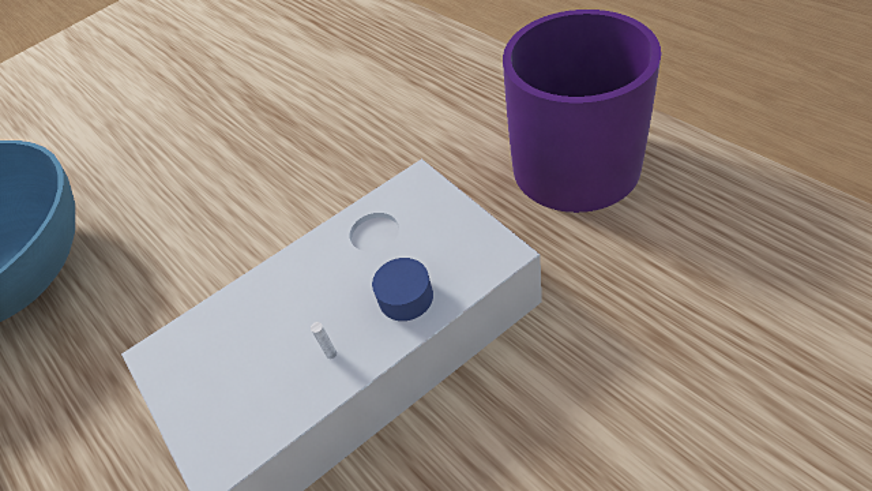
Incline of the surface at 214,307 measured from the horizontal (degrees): 0
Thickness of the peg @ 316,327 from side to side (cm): 0.5
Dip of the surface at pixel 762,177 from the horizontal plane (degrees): 0
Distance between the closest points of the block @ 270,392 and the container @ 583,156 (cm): 4.5
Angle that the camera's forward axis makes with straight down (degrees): 39
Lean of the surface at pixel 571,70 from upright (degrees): 1
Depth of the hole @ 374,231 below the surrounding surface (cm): 0.4
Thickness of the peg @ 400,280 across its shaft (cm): 2.6
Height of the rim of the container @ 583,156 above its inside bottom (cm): 7.7
